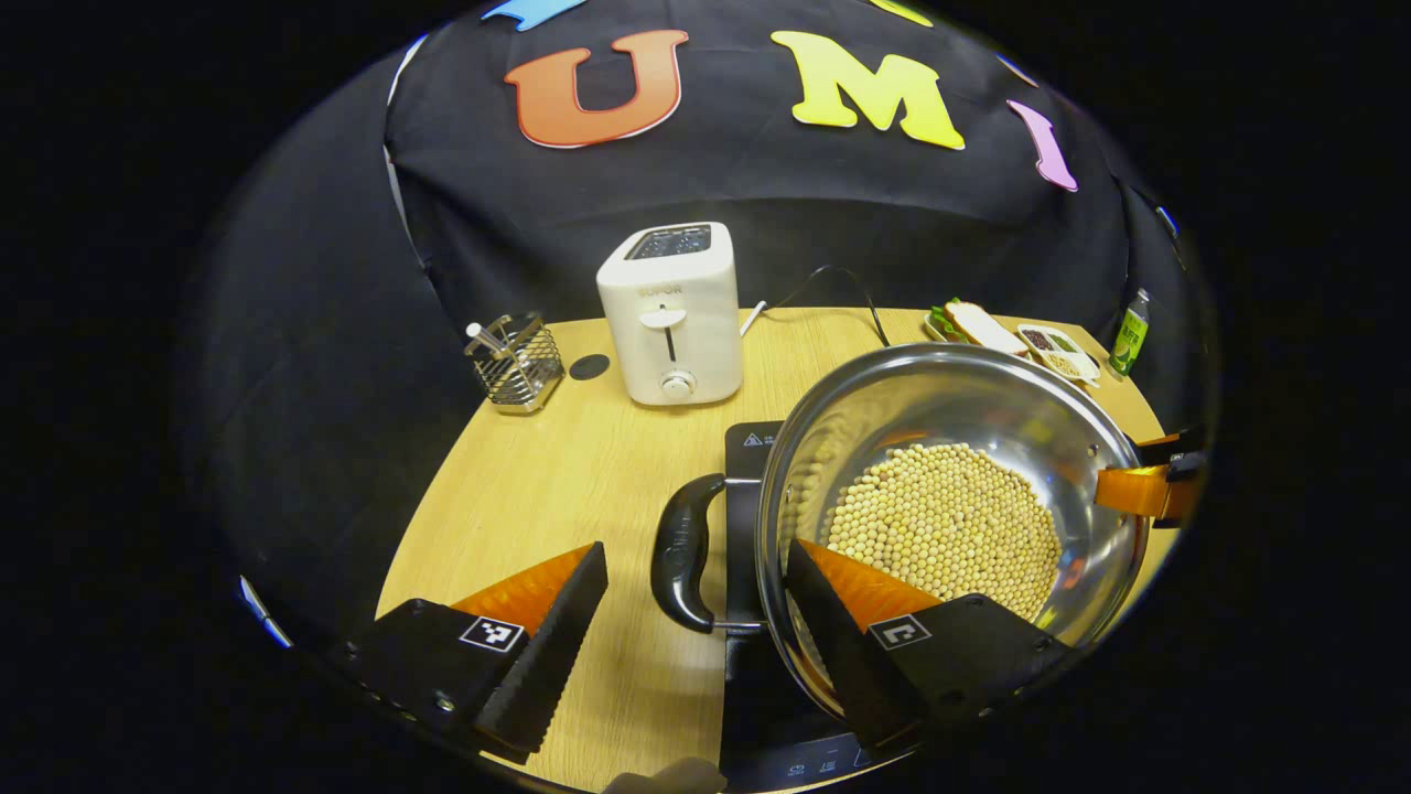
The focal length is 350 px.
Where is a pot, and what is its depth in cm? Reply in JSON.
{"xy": [913, 393], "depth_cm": 20.3}
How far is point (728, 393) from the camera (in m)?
0.339
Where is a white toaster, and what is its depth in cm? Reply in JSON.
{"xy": [668, 293], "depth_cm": 25.8}
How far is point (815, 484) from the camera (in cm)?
19.0
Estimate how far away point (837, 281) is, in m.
0.532
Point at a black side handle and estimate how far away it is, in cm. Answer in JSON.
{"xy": [678, 588], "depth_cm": 12.4}
